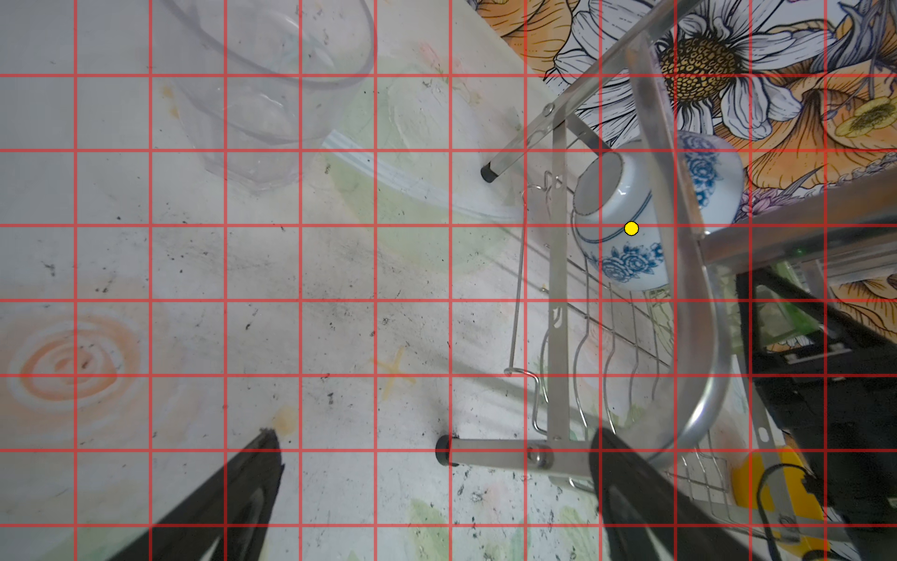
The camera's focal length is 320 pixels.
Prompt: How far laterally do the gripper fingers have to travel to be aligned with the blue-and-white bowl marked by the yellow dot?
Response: right by 0.132 metres

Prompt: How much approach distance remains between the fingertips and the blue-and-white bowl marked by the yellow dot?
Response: around 0.136 metres

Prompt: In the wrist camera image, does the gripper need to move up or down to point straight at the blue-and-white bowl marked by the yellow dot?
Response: up

